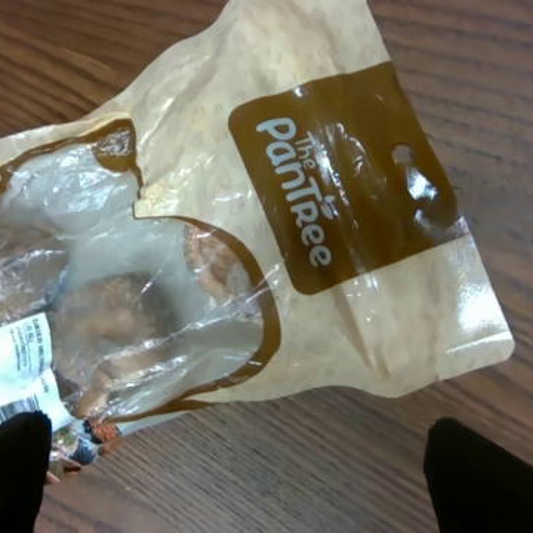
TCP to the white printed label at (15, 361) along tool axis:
8.4 cm
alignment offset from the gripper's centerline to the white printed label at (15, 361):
8.9 cm to the left, 4.3 cm down
